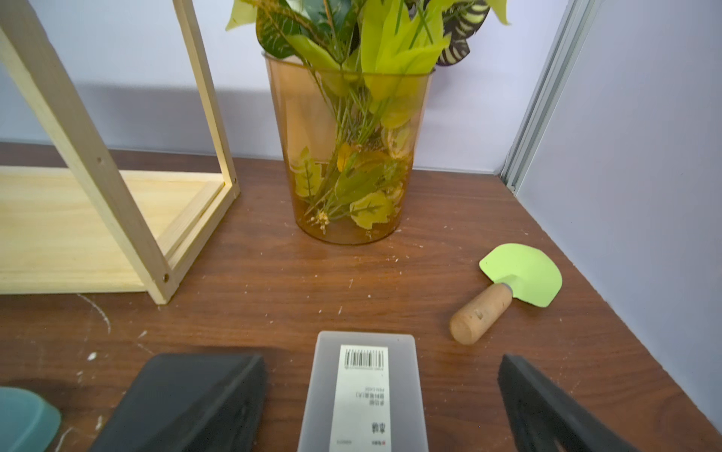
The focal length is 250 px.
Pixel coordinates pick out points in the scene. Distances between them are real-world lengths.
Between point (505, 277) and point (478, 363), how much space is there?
10.9 centimetres

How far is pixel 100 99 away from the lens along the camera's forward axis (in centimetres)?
40.7

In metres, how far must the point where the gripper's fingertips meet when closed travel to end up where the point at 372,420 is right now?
0.075

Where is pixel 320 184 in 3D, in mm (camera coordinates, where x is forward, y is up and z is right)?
(257, 40, -50)

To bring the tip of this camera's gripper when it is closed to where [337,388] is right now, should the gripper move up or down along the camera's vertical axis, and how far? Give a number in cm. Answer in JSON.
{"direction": "down", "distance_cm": 4.4}

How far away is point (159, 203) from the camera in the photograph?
0.296 metres

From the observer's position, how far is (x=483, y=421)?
0.170 m

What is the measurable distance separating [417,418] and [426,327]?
0.082 metres

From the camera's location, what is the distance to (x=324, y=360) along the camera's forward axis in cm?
17.2

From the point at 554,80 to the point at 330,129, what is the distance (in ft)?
1.358

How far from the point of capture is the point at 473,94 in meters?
0.440

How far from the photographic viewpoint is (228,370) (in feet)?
0.529

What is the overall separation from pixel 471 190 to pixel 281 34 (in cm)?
35.8

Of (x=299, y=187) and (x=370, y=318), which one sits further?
(x=299, y=187)

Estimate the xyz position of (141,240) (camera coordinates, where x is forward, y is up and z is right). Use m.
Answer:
(0.189, -0.010, -0.171)

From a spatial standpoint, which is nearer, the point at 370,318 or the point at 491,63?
the point at 370,318

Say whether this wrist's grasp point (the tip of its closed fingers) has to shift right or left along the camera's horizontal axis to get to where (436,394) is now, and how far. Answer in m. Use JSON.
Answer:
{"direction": "right", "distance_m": 0.047}

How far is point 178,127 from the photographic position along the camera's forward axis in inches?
17.57

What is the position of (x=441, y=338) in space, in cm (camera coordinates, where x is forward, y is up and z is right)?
(21.7, -9.0, 6.2)

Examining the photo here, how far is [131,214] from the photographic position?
0.585 ft

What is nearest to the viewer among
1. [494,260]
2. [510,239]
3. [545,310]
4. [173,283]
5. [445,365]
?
[445,365]

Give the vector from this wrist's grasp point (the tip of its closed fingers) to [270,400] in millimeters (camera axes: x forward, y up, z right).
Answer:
(76, -59, -68)

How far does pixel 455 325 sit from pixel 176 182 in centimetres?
37.0

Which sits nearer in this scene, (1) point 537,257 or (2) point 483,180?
(1) point 537,257

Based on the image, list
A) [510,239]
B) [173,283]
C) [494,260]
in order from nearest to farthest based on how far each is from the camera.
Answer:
[173,283] < [494,260] < [510,239]

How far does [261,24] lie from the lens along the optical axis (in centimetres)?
19.8

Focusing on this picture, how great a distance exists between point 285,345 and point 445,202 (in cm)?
30.1
